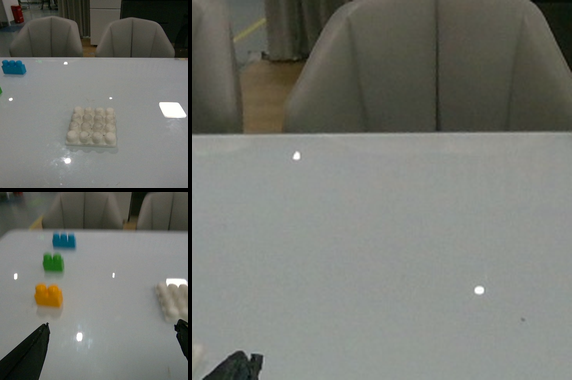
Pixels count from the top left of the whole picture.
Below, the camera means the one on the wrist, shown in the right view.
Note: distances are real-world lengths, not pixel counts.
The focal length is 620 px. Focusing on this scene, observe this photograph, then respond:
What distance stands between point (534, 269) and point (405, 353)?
0.169 metres

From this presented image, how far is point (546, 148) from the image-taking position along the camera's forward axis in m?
0.845

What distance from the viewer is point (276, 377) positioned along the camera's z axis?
18.71 inches

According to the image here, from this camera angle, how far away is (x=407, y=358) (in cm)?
48.6

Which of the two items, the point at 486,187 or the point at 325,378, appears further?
the point at 486,187

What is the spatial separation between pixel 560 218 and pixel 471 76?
15.45 inches

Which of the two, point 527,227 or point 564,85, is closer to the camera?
point 527,227

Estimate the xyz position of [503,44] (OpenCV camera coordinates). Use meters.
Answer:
(0.195, -0.233, 0.984)

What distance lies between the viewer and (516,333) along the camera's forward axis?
50.7cm

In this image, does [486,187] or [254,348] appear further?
[486,187]

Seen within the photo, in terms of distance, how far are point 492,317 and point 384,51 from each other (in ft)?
1.954

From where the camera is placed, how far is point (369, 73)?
3.340ft

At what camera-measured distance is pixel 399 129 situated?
1.025 m

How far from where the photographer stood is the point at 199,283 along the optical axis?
60.0cm

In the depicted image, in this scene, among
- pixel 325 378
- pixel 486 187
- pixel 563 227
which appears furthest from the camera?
pixel 486 187

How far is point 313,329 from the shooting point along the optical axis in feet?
1.725

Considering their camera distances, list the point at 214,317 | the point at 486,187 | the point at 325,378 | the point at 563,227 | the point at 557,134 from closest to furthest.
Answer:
the point at 325,378
the point at 214,317
the point at 563,227
the point at 486,187
the point at 557,134

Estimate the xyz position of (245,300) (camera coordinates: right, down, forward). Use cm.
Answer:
(-12.5, 10.2, 57.1)

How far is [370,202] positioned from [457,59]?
376 millimetres

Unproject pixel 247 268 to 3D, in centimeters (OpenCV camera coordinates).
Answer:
(-13.3, 7.8, 62.0)

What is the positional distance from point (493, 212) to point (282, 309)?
0.884ft

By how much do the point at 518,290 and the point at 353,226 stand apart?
20.7 centimetres

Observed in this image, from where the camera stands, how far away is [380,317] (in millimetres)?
536
